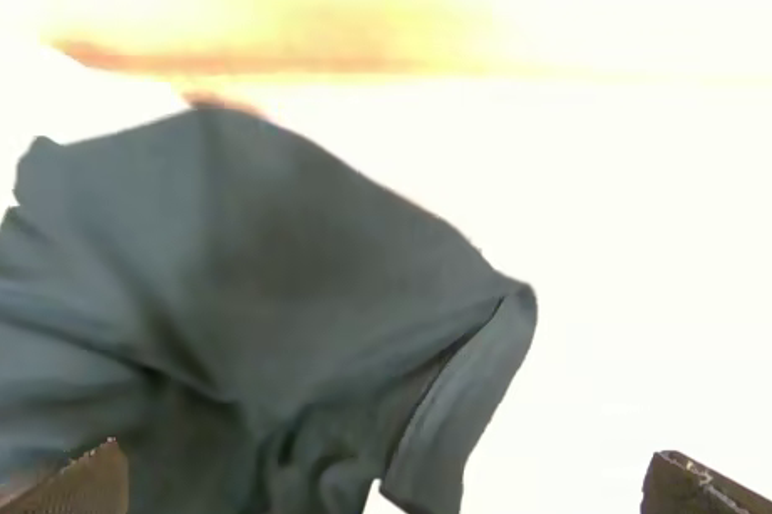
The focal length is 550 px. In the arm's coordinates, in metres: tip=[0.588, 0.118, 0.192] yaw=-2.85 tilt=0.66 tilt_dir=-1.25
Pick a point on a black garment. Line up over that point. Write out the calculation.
Black garment: at (238, 317)
Going straight down, the gripper lands at: (390, 432)
Error right in the image ≈ -0.055 m
Error up in the image ≈ 0.039 m
Image right, in the arm's axes = (cos(yaw), sin(yaw)) = (cos(-2.85), sin(-2.85)) = (-0.958, -0.287)
Image up, in the arm's axes = (-sin(yaw), cos(yaw)) = (0.287, -0.958)
Move = error right · image right + error up · image up = -0.055 · (-0.958, -0.287) + 0.039 · (0.287, -0.958) = (0.064, -0.022) m
Target = tip + move = (0.588, 0.118) + (0.064, -0.022) = (0.652, 0.096) m
Length of the move = √(0.064² + (-0.022)²) = 0.068 m
Lined up already (within 0.02 m)? 0.068 ≥ 0.02, so no
